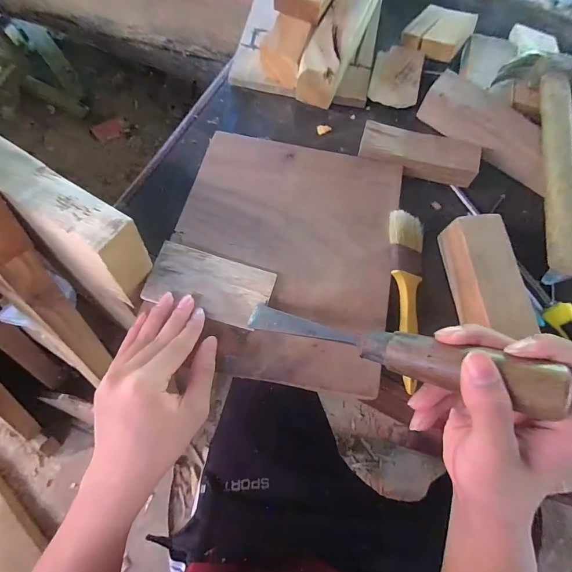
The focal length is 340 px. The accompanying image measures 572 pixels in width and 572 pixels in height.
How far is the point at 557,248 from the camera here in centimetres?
30.7

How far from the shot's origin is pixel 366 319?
32.1cm

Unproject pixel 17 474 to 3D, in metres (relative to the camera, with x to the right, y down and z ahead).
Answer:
(-0.690, 0.485, 0.878)

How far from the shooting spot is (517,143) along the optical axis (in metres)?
0.370

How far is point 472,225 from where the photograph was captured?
33.2 centimetres

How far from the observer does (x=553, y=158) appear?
1.122ft

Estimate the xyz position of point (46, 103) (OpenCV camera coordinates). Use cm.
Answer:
(-87.9, -67.0, 125.5)

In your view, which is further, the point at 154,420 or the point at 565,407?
the point at 154,420

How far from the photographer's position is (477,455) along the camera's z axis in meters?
0.193

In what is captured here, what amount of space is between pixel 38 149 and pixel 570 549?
80.06 inches

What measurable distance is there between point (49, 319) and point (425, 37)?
1.852 feet

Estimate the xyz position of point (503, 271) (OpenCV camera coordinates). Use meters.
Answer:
(0.202, -0.013, 0.318)

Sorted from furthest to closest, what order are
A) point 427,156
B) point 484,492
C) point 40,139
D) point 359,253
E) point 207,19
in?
point 40,139 → point 207,19 → point 427,156 → point 359,253 → point 484,492

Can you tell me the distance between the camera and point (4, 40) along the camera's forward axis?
1226 mm

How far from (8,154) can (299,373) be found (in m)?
0.297

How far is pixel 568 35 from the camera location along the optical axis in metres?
0.477

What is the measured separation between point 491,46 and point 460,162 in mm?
190

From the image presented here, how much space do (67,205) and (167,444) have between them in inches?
7.78

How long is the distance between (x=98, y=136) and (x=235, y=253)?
3.941 ft

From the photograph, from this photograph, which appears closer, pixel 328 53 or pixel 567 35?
pixel 328 53

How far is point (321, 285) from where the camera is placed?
1.085 feet

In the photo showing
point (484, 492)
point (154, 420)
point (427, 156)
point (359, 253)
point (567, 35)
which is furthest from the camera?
point (567, 35)
